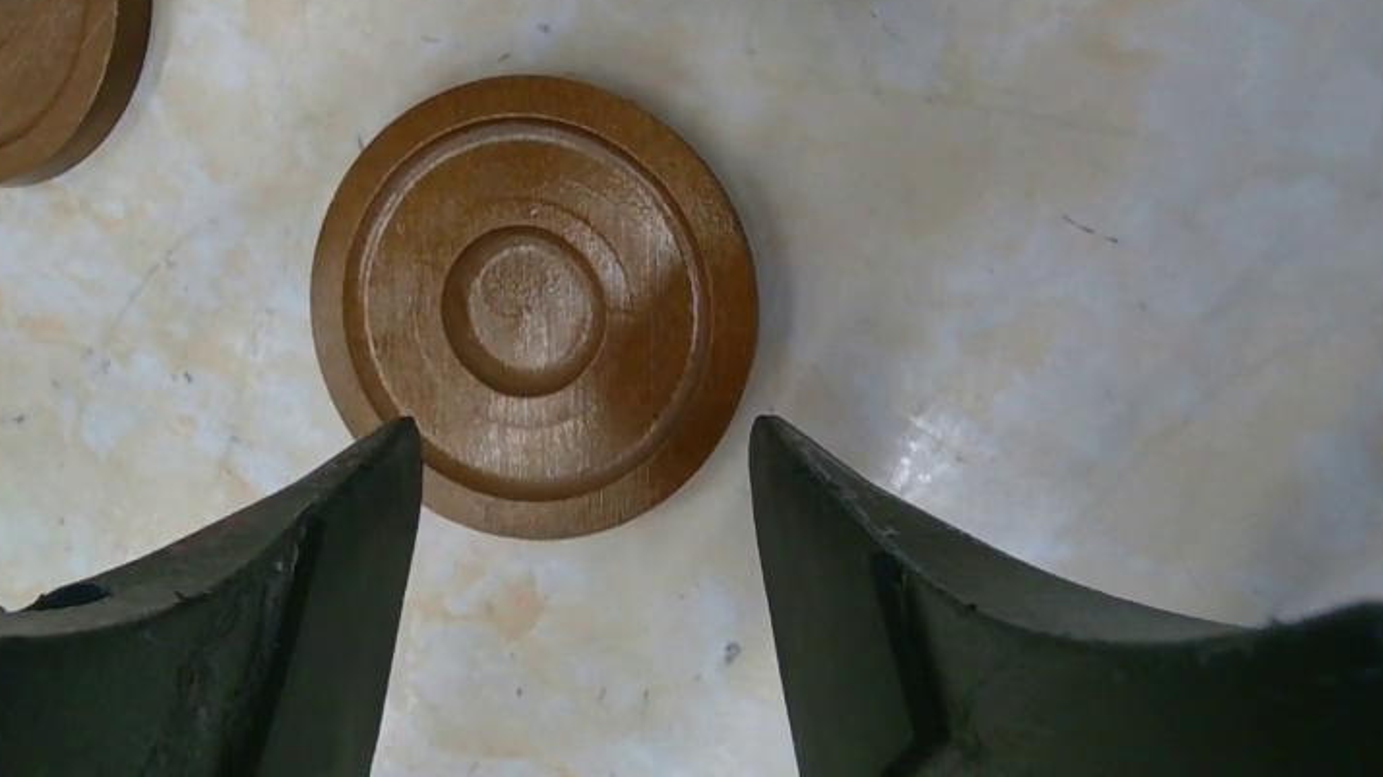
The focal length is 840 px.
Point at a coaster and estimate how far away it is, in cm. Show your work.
Pixel: (535, 301)
Endpoints: (371, 143), (700, 463)
Apparent size = √((700 − 371)² + (463 − 143)²) = 459 px
True size ≈ 10.8 cm
Depth = focal length × true size / apparent size = 840 × 10.8 / 459 = 19.8 cm
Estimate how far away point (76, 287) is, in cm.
24.0
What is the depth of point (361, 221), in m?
0.204
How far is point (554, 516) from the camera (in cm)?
20.2
